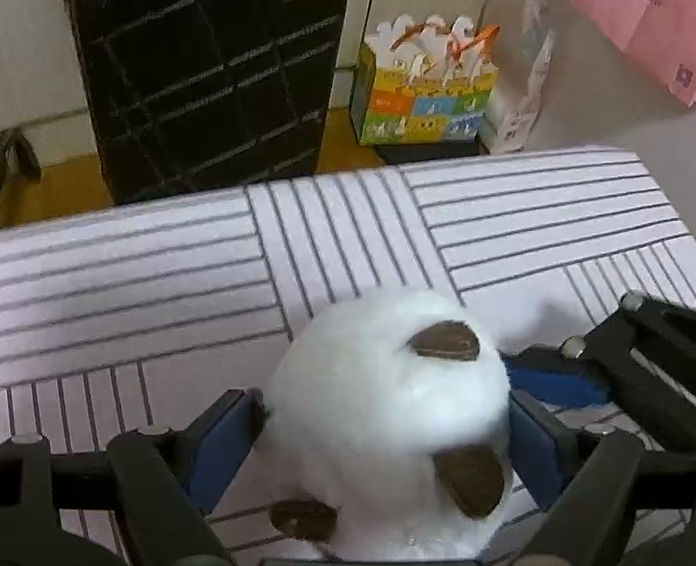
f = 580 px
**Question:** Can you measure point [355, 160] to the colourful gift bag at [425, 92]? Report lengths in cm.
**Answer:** 19.4 cm

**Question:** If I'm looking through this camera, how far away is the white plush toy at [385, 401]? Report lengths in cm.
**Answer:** 13.8 cm

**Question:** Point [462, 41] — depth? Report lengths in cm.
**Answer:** 102.1 cm

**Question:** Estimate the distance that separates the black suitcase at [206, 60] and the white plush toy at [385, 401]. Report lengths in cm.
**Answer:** 64.8 cm

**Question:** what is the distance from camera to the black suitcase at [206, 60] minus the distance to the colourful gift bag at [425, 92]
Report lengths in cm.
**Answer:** -35.7 cm

